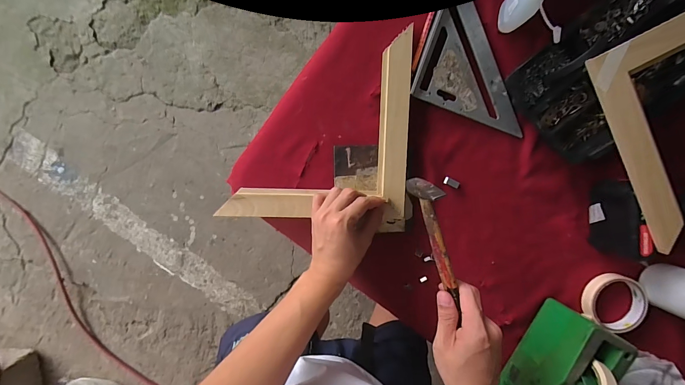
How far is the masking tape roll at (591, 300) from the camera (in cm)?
49.0
